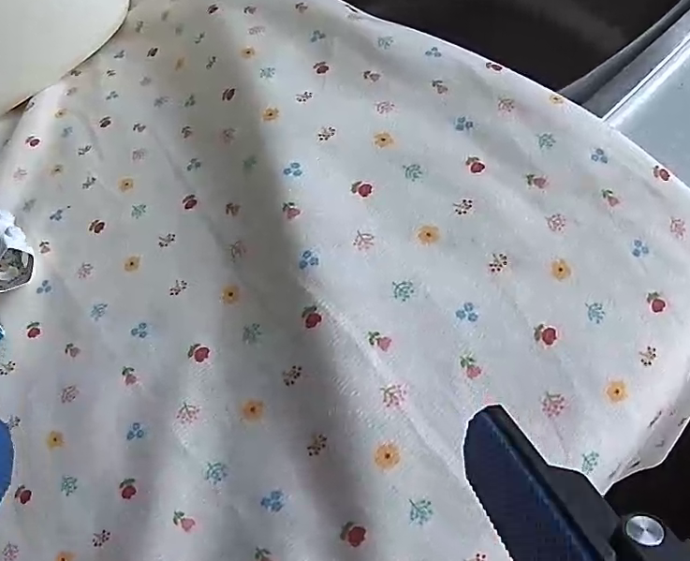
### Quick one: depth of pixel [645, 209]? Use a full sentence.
The distance between the lens and pixel [645, 209] is 20.1 centimeters.

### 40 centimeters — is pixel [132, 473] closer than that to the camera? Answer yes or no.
yes

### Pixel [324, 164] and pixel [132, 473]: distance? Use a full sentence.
The direct distance between pixel [324, 164] and pixel [132, 473] works out to 13.7 centimeters.

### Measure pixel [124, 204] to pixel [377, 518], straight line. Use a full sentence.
The real-world distance between pixel [124, 204] and pixel [377, 518] is approximately 17.6 centimeters.

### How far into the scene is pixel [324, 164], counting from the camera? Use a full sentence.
In this image, the depth of pixel [324, 164] is roughly 22.4 centimeters.

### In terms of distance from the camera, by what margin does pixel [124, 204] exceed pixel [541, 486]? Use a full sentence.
Relative to pixel [541, 486], pixel [124, 204] is further back by 15.9 centimeters.

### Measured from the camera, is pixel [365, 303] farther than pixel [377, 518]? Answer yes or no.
yes

